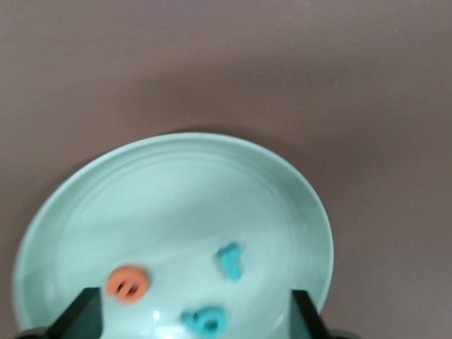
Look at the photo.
**Question:** Tell me whether the pale green plate at pixel <160, 203> is left or right of the end effector.
**Answer:** Horizontally, the pale green plate at pixel <160, 203> is offset from the gripper to the left.

**Question:** After a 3.9 cm push forward along its pointing axis, is the end effector still shy of the pale green plate at pixel <160, 203>?
**Answer:** yes

